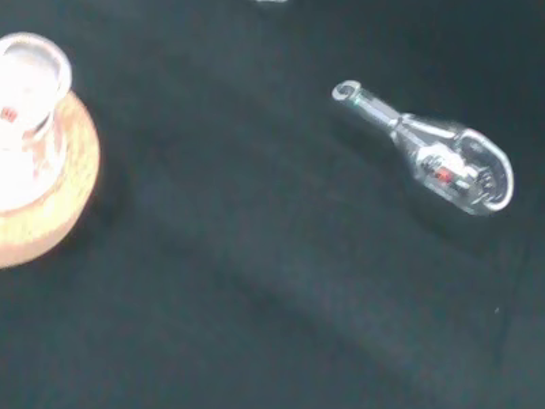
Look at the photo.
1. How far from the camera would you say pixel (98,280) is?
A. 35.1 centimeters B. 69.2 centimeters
A
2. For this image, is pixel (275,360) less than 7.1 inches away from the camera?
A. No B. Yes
A
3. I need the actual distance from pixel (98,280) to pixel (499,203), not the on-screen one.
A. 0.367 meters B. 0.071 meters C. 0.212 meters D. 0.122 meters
C
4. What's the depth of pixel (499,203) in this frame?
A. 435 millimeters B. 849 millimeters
A
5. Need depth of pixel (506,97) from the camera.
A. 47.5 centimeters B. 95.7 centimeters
A
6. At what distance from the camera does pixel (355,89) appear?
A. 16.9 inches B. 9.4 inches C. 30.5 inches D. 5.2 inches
A
